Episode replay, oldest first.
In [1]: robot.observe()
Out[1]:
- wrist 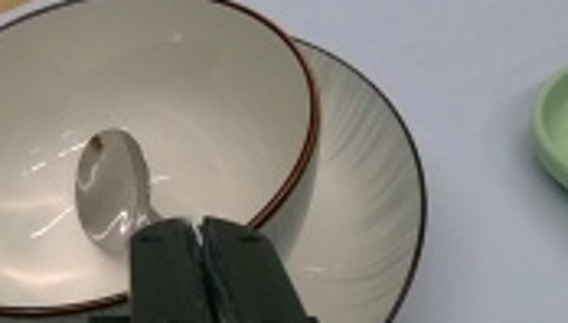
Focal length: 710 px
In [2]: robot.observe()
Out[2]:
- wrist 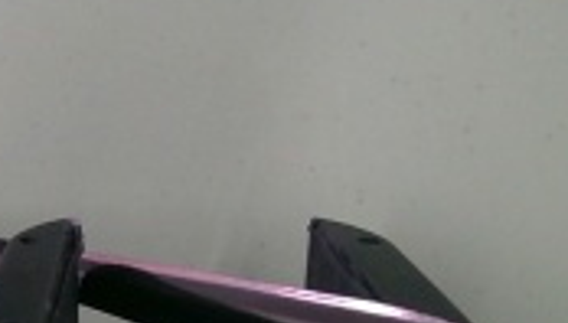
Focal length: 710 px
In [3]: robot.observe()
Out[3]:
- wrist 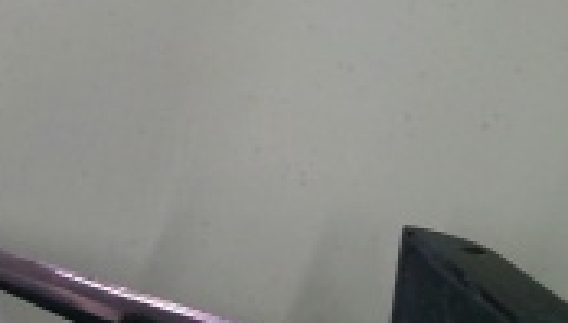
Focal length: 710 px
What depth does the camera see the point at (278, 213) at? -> 0.132 m
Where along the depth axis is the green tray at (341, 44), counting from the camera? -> 0.142 m
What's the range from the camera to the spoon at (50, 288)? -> 0.098 m
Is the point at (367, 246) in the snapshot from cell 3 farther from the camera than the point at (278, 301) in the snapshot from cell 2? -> Yep
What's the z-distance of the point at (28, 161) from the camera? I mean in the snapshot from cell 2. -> 0.153 m
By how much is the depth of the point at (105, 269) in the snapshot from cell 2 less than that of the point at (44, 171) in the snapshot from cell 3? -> 0.045 m
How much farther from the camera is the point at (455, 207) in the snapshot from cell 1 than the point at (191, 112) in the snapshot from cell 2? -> 0.092 m
